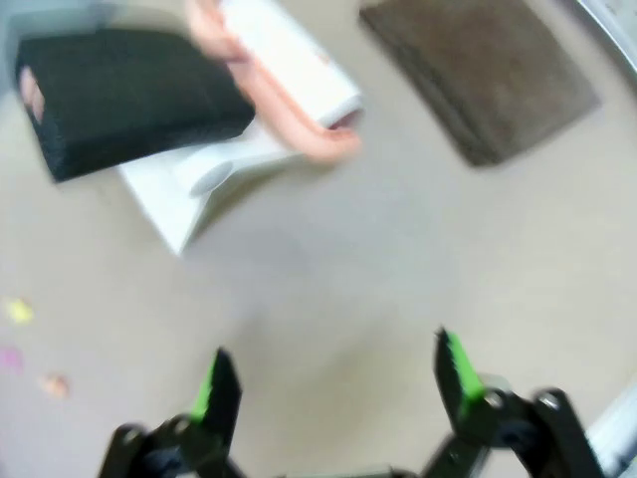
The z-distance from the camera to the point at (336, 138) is 17.8 centimetres.
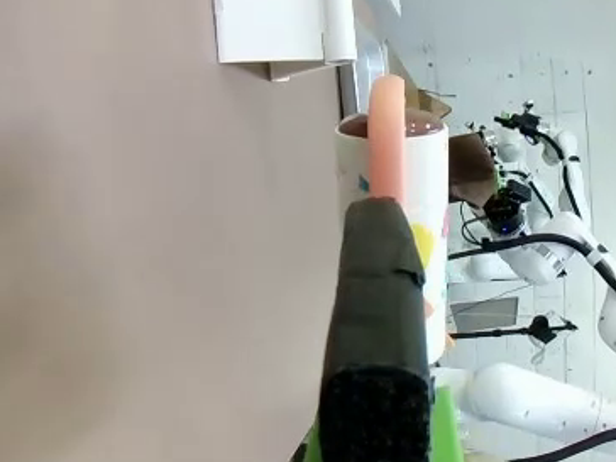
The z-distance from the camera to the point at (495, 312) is 293.6 centimetres.
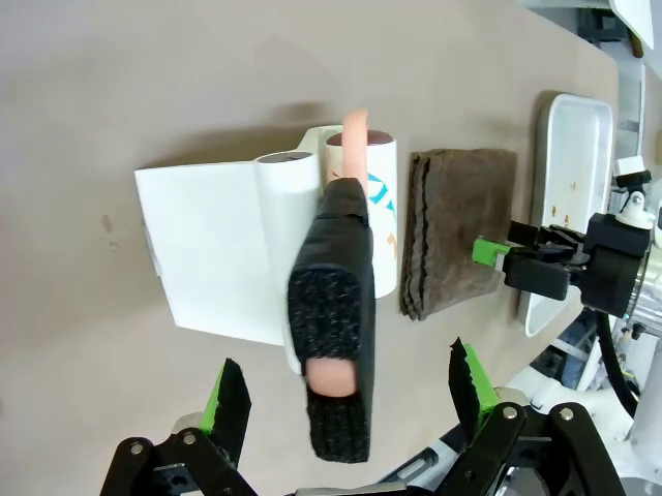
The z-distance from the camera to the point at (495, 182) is 36.7 centimetres.
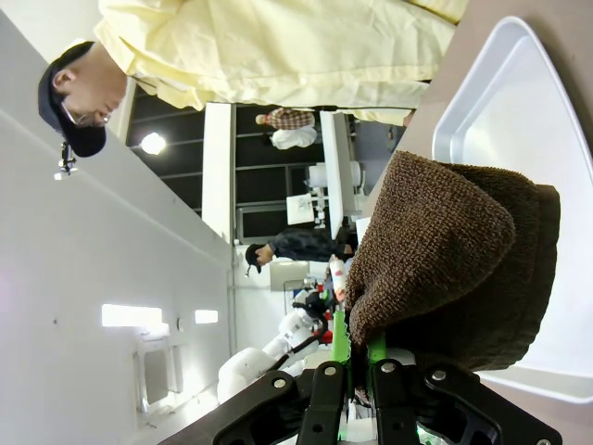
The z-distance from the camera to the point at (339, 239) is 230.1 centimetres.
